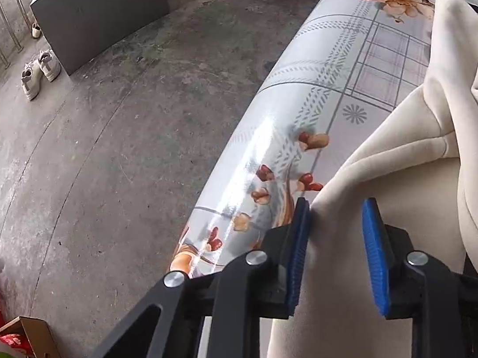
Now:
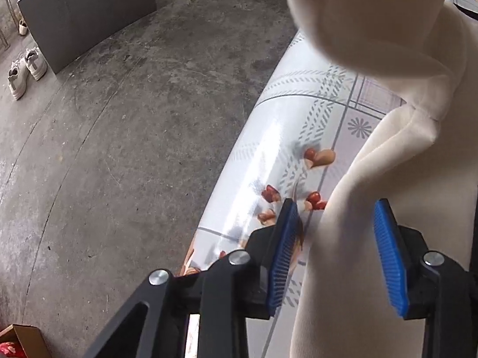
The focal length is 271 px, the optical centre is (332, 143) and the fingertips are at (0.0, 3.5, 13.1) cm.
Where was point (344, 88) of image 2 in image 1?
[341, 77]
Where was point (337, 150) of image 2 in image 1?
[331, 134]
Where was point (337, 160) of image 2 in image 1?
[331, 144]
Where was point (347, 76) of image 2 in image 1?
[345, 66]
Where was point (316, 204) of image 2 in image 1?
[308, 185]
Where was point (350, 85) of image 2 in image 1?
[347, 74]
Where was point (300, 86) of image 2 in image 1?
[299, 74]
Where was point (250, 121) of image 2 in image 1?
[250, 108]
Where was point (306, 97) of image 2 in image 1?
[303, 85]
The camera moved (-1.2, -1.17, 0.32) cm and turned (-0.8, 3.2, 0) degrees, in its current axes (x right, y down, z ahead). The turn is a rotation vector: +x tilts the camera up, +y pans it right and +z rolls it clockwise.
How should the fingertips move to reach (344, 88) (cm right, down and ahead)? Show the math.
Match in image 1: (341, 77)
Lens distortion: small
Corrected for the turn = (341, 77) rotated by (0.8, -3.2, 0) degrees = (326, 73)
Parallax in x = 326 - 344 = -18 px
Pixels from centre = 326 - 332 = -6 px
Depth = (focal length * move right - pixels from centre * move ahead) / parallax = (271 * (-1.2) - (-6) * 0.32) / (-18) = (-325.2 - (-1.92)) / (-18) = -323.28 / (-18) = 18.0 cm
Right of the camera = (x - centre x) * depth / focal length = (344 - 332) * 18.0 / 271 = 0.8 cm
Down from the camera = (y - centre y) * depth / focal length = (88 - 143) * 18.0 / 271 = -3.7 cm
Offset = (right, down, depth) - fingertips = (0.8, -3.7, 18.0) - (0.0, 3.5, 13.1) = (0.8, -7.2, 4.9) cm
Between the fingers? no
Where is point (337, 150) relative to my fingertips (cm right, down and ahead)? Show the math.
Match in image 1: (331, 134)
Lens distortion: small
Corrected for the turn = (331, 134) rotated by (0.8, -3.2, 0) degrees = (316, 130)
Parallax in x = 316 - 337 = -21 px
Pixels from centre = 316 - 332 = -16 px
Depth = (focal length * move right - pixels from centre * move ahead) / parallax = (271 * (-1.2) - (-16) * 0.32) / (-21) = (-325.2 - (-5.12)) / (-21) = -320.08 / (-21) = 15.2 cm
Right of the camera = (x - centre x) * depth / focal length = (337 - 332) * 15.2 / 271 = 0.3 cm
Down from the camera = (y - centre y) * depth / focal length = (150 - 143) * 15.2 / 271 = 0.4 cm
Offset = (right, down, depth) - fingertips = (0.3, 0.4, 15.2) - (0.0, 3.5, 13.1) = (0.3, -3.1, 2.1) cm
Between the fingers? no
